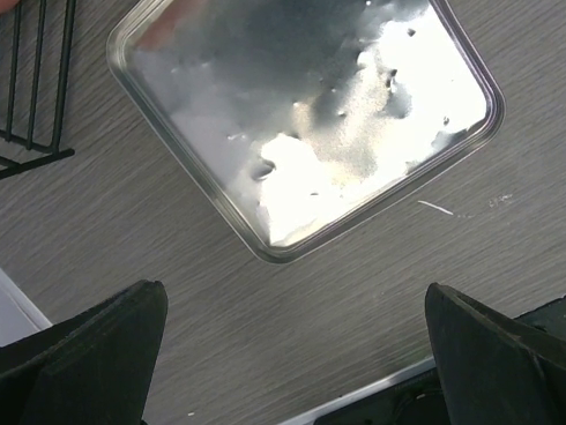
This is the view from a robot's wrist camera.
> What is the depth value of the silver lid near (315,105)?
Estimated at 28.5cm.
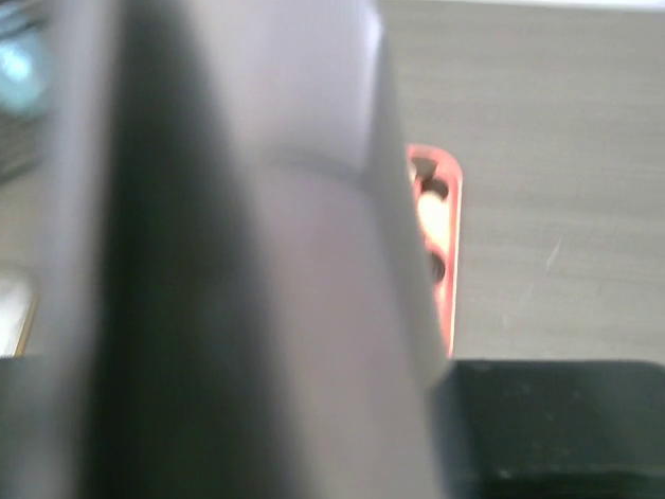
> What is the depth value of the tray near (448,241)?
Estimated at 38.8cm.
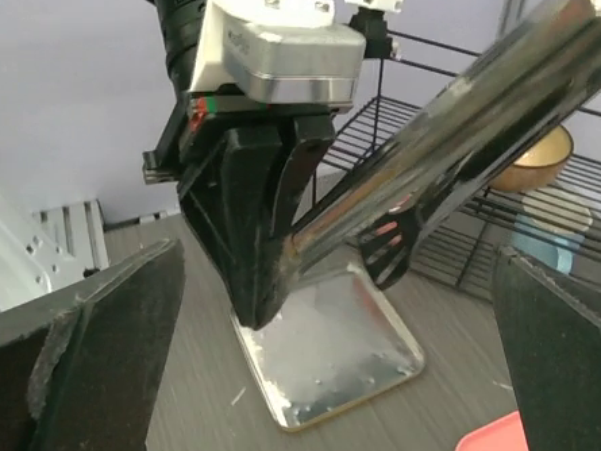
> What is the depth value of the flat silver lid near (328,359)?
Estimated at 61.8cm.
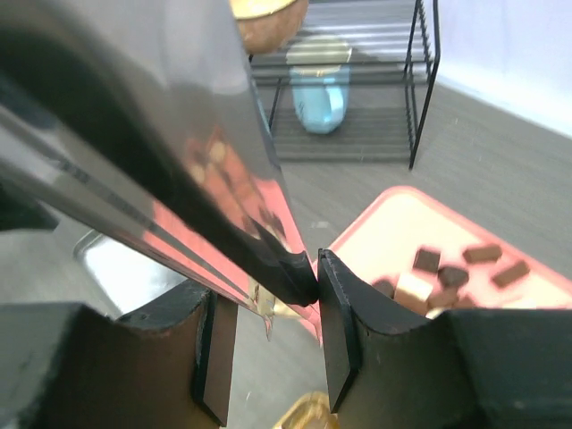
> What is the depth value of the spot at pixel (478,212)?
Estimated at 43.3cm.
